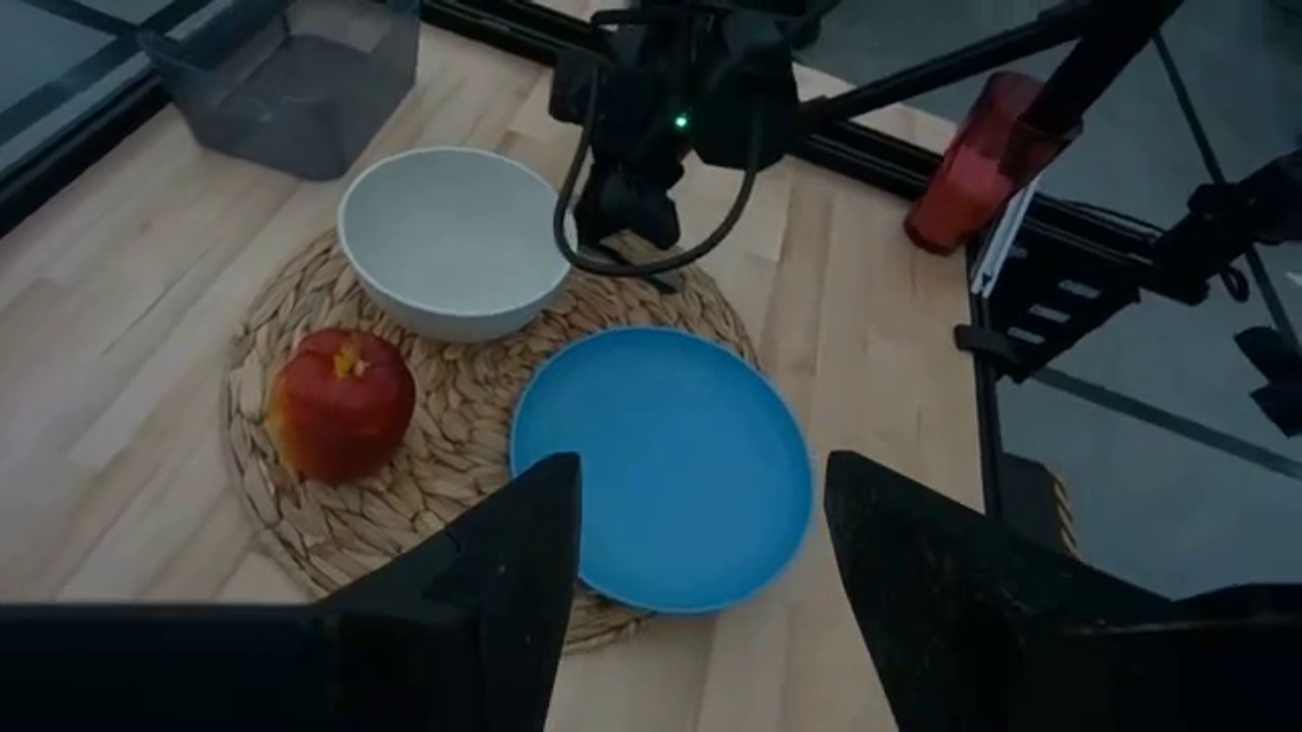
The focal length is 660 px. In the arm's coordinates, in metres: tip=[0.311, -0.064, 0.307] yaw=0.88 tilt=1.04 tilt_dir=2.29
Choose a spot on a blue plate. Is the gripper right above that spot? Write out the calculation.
Blue plate: at (643, 399)
Spot straight below the gripper: below the image
Offset right in the image ≈ 0.057 m
Offset up in the image ≈ 0.220 m
Image right, in the arm's axes = (cos(yaw), sin(yaw)) = (cos(0.88), sin(0.88)) = (0.637, 0.771)
Image up, in the arm's axes = (-sin(yaw), cos(yaw)) = (-0.771, 0.637)
Move = offset right × image right + offset up × image up = 0.057 × (0.637, 0.771) + 0.220 × (-0.771, 0.637) = (-0.133, 0.184) m
Goal = tip + move = (0.311, -0.064) + (-0.133, 0.184) = (0.178, 0.120) m
Length of the move = √((-0.133)² + 0.184²) = 0.227 m
Lined up (within 0.02 m)? 0.227 ≥ 0.02, so no
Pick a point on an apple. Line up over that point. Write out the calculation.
Apple: at (340, 407)
Spot straight below the gripper: below the image
Offset right in the image ≈ -0.117 m
Offset up in the image ≈ 0.140 m
Image right, in the arm's axes = (cos(yaw), sin(yaw)) = (cos(0.88), sin(0.88)) = (0.637, 0.771)
Image up, in the arm's axes = (-sin(yaw), cos(yaw)) = (-0.771, 0.637)
Move = offset right × image right + offset up × image up = -0.117 × (0.637, 0.771) + 0.140 × (-0.771, 0.637) = (-0.182, -0.001) m
Goal = tip + move = (0.311, -0.064) + (-0.182, -0.001) = (0.129, -0.065) m
Length of the move = √((-0.182)² + (-0.001)²) = 0.182 m
Lined up before the move (within 0.02 m)? 0.182 ≥ 0.02, so no
